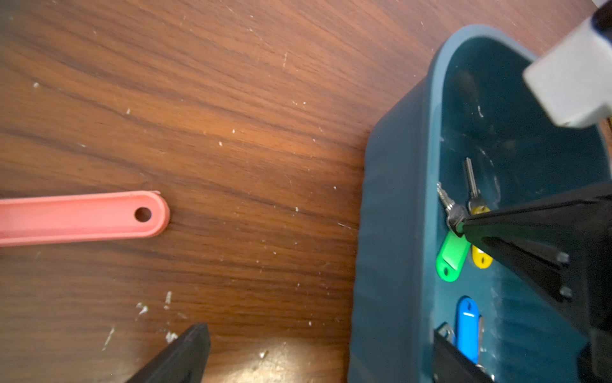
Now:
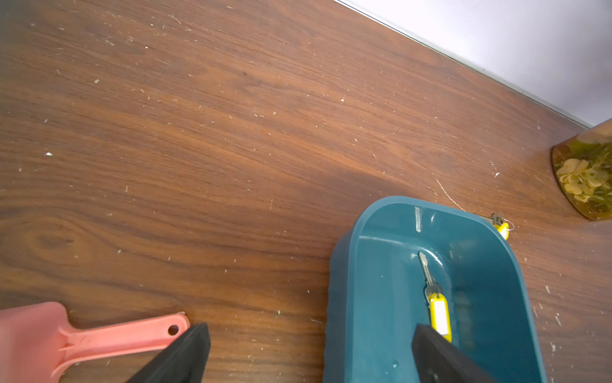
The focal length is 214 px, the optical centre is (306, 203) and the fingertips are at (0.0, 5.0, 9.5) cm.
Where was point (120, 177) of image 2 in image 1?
out of view
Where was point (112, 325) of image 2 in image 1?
[36, 197]
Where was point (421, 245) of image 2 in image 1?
[469, 147]
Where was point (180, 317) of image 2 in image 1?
[154, 196]
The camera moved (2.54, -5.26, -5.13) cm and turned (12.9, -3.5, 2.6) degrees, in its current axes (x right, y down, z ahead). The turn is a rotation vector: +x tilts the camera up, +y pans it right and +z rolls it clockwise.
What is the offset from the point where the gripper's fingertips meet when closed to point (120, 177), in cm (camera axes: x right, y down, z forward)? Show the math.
Match in image 1: out of view, so can't triangulate
Estimated depth ≈ 17.2 cm
Right of the camera = (x − centre x) × depth / focal length = (120 − 306) × 17.2 / 214 = -14.9 cm
Down from the camera = (y − centre y) × depth / focal length = (177 − 203) × 17.2 / 214 = -2.1 cm
Offset = (right, down, depth) − fingertips = (-14.9, -2.1, 17.2) − (0.0, 5.0, 9.5) = (-14.9, -7.1, 7.7) cm
Between the fingers? no
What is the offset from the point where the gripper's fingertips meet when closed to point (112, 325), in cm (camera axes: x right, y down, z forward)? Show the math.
Match in image 1: (36, 197)
Lens distortion: small, but non-square pixels can throw off triangulation
Estimated depth ≈ 14.2 cm
Right of the camera ≈ -12.9 cm
Down from the camera ≈ 7.6 cm
Offset = (right, down, depth) − fingertips = (-12.9, 7.6, 14.2) − (0.0, 5.0, 9.5) = (-12.9, 2.6, 4.7) cm
Between the fingers? no
